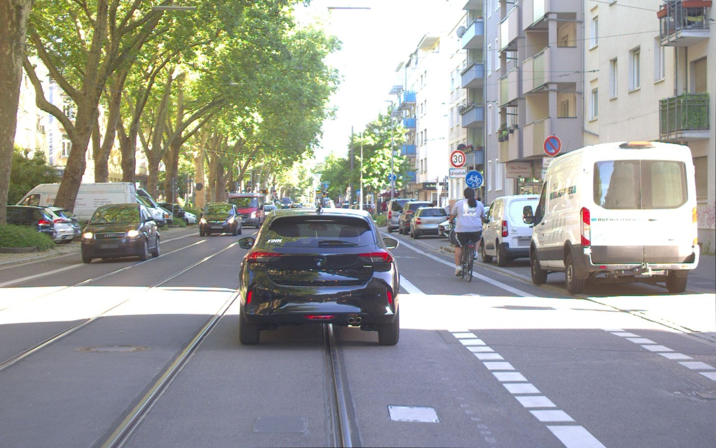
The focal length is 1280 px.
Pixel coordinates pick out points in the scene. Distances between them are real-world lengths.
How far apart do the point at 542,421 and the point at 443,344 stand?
4.81 meters

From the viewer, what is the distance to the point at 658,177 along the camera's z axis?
69.0ft

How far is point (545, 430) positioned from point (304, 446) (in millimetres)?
1806

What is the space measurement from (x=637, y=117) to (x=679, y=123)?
24.0ft

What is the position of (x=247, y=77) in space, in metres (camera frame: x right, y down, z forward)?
(-6.27, -8.14, 73.80)

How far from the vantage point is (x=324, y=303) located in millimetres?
12588

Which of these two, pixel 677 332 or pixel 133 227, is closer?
pixel 677 332

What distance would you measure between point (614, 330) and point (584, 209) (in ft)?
34.5

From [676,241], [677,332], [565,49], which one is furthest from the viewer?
[565,49]

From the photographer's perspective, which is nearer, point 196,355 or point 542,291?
point 196,355

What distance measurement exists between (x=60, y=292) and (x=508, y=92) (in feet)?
180

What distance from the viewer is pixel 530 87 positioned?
58667mm

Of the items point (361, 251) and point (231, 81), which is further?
point (231, 81)

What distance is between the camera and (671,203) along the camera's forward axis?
20.8 m

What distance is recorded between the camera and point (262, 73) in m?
71.2

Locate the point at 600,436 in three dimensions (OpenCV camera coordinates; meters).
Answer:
(1.67, 1.47, 8.71)

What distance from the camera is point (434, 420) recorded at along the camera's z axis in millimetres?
9150

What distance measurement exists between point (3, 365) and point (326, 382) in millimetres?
3192

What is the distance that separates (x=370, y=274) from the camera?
1272cm

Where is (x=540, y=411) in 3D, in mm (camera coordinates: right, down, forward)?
(1399, 1447, 9673)

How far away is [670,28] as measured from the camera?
129 feet

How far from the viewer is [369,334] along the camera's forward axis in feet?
42.8

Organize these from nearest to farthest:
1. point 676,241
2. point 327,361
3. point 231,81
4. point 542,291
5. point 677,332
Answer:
point 327,361, point 677,332, point 676,241, point 542,291, point 231,81
